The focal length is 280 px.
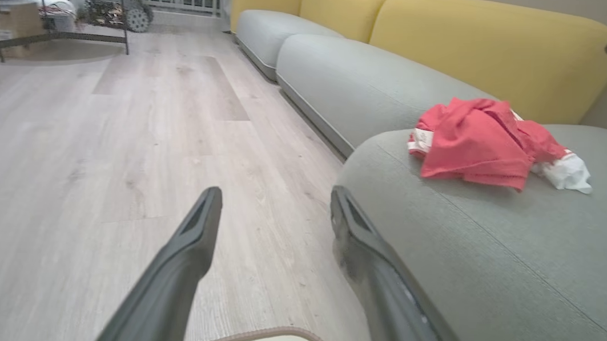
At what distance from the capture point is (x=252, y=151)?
1135 millimetres

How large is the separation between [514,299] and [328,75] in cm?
105.7

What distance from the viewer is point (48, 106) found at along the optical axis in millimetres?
1118

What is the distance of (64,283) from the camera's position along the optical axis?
1.806 ft

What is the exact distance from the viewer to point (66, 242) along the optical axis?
627 mm

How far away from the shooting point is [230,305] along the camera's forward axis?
60.0 centimetres

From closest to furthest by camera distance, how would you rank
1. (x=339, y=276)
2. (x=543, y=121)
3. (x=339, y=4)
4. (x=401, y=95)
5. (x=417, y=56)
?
(x=339, y=276) < (x=401, y=95) < (x=543, y=121) < (x=417, y=56) < (x=339, y=4)

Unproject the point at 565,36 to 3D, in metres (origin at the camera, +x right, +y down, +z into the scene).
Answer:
(0.919, -0.472, 0.975)

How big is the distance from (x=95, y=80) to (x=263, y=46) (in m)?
1.07

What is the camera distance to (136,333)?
0.06 metres

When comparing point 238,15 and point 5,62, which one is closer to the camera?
point 5,62

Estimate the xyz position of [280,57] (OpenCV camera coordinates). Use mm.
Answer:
(-149, -711, 1722)

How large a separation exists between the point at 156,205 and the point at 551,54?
1.43 metres

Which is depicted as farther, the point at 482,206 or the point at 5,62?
the point at 5,62

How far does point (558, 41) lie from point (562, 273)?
1033 millimetres

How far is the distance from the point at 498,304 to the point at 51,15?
9.886ft

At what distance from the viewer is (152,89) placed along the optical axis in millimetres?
1495

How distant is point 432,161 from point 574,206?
0.746 feet

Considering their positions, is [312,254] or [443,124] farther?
[312,254]

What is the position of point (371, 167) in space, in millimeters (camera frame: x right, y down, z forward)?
(140, -6, 595)

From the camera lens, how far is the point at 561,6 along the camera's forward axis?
3.891 feet

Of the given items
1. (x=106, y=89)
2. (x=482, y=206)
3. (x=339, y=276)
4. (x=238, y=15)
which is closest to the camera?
(x=482, y=206)

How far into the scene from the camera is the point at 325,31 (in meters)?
1.94
